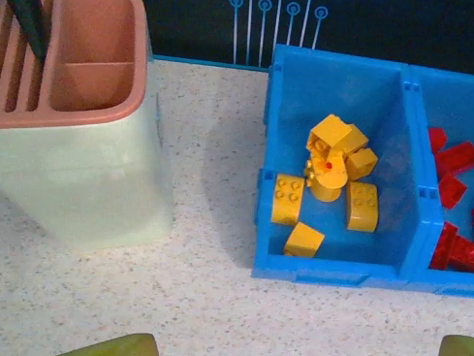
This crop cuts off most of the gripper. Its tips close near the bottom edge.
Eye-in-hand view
Is the yellow brick at (288,188) less than 70 cm away from the gripper tips or not? Yes or no?
Yes.
